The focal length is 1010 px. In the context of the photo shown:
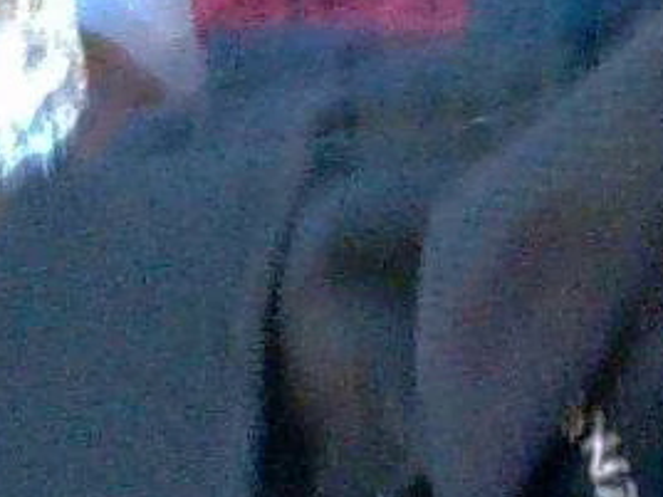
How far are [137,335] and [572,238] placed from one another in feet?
0.22

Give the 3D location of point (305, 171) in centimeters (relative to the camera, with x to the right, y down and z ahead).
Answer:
(-0.3, -0.9, 12.7)

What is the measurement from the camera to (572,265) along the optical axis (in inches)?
3.16

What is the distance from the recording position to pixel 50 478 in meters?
0.12

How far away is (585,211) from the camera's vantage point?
0.08m

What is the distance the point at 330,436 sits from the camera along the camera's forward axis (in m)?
0.11

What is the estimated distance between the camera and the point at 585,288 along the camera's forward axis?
82mm

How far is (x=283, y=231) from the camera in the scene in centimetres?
12.0

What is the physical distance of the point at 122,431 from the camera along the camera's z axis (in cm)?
12.2

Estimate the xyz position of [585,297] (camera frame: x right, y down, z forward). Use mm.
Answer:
(21, 4, 82)

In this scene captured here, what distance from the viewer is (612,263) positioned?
81mm

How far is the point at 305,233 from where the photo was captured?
0.12 metres

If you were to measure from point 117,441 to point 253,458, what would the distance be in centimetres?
2.0

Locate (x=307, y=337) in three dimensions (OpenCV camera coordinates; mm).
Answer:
(-3, 10, 111)

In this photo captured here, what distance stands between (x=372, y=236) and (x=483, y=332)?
27 millimetres
